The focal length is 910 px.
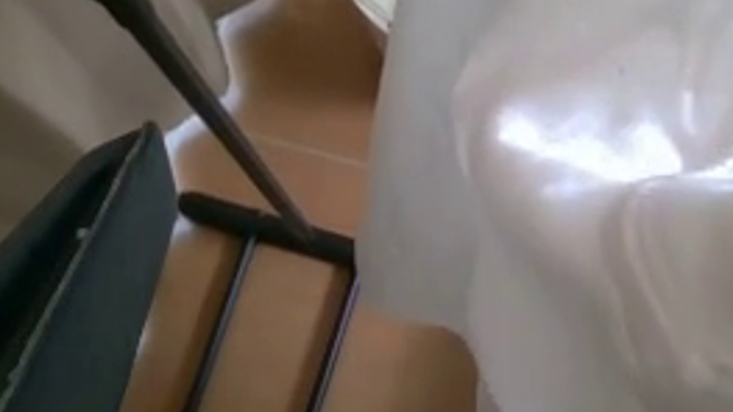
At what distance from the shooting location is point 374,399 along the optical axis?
126.6 centimetres

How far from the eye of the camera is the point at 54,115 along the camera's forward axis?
95.4 cm

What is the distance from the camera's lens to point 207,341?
4.345 feet

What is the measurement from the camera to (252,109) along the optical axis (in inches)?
55.67

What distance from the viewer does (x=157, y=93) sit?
1232 millimetres

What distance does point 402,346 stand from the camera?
126.9cm

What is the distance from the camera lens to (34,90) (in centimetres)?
91.1

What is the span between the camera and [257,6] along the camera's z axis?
1.454 metres
